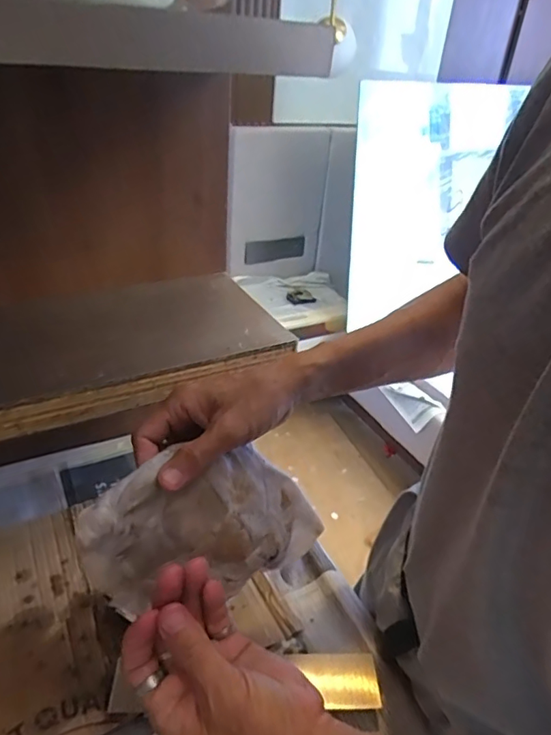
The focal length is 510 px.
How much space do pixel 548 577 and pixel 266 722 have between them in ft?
0.57

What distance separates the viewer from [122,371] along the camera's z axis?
48.5 cm

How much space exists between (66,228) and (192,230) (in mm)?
164

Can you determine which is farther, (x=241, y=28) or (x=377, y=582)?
(x=377, y=582)

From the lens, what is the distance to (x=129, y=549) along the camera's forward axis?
346 millimetres

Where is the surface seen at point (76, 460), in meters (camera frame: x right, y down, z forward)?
(-0.276, 0.129, 0.703)

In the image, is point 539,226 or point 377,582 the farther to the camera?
point 377,582

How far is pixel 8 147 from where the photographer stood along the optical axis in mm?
419

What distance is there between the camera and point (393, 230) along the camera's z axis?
1.77 metres

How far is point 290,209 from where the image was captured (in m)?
1.86

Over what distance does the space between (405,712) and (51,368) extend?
45.5 cm

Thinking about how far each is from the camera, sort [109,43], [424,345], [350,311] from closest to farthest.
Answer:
1. [109,43]
2. [424,345]
3. [350,311]

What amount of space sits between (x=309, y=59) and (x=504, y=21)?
7.908ft

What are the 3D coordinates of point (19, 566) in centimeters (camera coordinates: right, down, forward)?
(-28.2, 22.0, 56.0)

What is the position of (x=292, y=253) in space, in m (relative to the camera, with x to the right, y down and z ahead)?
(0.063, -0.432, 1.922)

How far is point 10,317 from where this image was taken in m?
0.58

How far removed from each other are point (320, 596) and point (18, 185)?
1.688 feet

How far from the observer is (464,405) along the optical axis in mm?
297

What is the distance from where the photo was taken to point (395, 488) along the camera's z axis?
1860 mm

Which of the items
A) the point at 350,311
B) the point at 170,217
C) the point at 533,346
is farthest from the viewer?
the point at 350,311

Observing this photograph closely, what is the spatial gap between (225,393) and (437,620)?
8.31 inches

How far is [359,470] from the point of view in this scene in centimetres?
184.4

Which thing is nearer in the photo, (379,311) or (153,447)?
(153,447)
